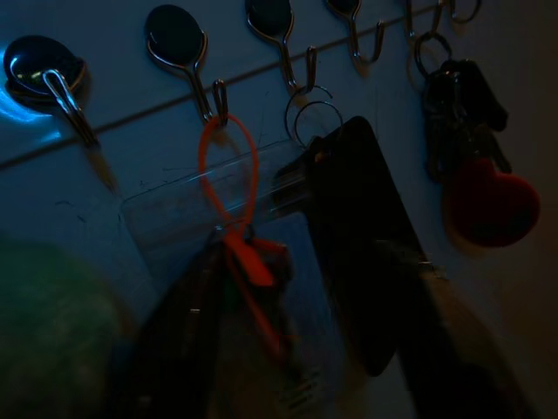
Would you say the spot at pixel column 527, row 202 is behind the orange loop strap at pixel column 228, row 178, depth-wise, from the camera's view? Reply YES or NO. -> YES
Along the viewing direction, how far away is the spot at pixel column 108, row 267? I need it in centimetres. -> 11.6
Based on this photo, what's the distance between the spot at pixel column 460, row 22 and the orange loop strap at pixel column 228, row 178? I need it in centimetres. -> 17.1
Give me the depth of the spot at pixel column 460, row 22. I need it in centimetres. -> 20.0
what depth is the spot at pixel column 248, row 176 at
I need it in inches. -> 5.5
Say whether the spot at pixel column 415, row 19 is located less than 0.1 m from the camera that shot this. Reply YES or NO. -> NO
